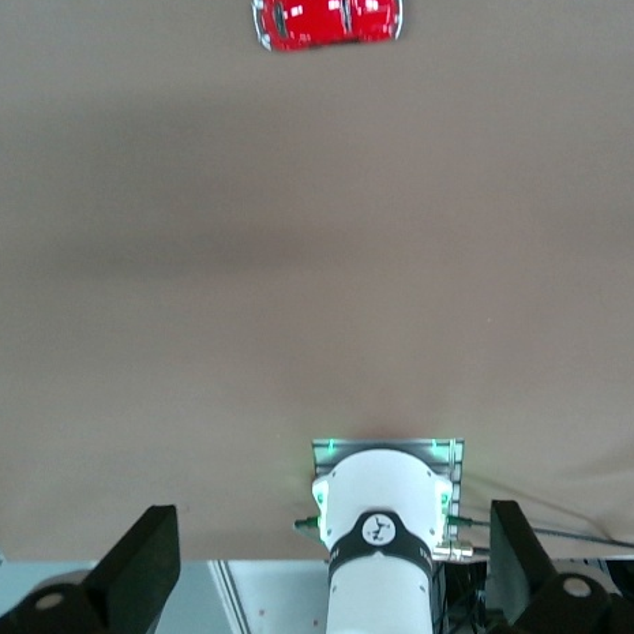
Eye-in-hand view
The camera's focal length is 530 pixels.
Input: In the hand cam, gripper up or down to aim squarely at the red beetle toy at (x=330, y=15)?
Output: Up, toward the red beetle toy at (x=330, y=15).
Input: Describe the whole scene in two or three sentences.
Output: A plain brownish-grey tabletop fills most of the view, with a shiny red toy car partly cut off at the top. At the bottom, a white robot arm with a dark band and round emblem stands on a metal plate, with green lights and cables around its base. Two black gripper fingers reach in from the lower corners.
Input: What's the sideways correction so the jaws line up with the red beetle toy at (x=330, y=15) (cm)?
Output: Probably 2.1 cm to the left.
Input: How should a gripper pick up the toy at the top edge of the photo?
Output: Close the fingers gently on opposite sides of its body and lift it straight up from the surface.
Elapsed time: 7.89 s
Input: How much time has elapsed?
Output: The elapsed time is 7.89 s.
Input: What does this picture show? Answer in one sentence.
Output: A robot's wrist camera looks over a mostly empty brownish-grey surface, with a red toy car at the top edge and a white robot base at the bottom.
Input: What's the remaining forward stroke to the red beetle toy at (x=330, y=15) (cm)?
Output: Approx. 26.7 cm.
